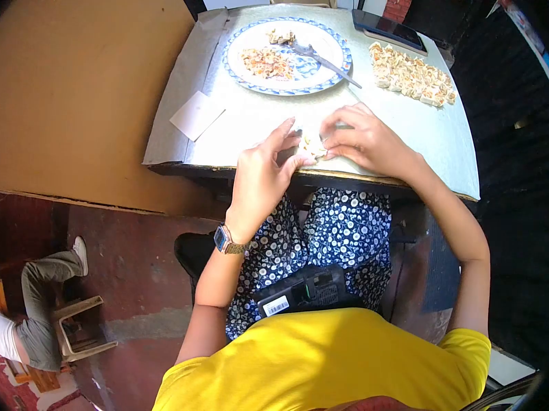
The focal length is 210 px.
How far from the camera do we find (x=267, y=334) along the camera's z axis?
23.7 centimetres

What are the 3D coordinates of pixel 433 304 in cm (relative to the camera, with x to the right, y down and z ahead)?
(73.9, 44.6, 67.7)

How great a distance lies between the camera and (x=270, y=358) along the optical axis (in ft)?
0.646

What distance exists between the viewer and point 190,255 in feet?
1.316

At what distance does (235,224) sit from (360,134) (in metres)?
0.182

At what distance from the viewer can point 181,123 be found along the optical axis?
304 mm

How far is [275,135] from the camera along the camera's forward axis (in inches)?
9.14

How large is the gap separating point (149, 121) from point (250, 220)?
10.11 inches

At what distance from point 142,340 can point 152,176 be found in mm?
959

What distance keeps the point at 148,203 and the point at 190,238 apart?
115mm

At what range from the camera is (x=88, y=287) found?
784mm

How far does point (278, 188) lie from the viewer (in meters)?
0.244

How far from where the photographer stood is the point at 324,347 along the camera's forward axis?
20.3cm

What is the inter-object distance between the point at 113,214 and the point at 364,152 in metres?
1.109

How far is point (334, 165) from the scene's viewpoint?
28.2cm

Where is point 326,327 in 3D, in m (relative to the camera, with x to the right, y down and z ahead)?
(0.070, 0.158, 0.236)

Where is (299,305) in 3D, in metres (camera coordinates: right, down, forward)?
(0.054, 0.202, 0.392)

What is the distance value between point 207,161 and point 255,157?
4.28 inches
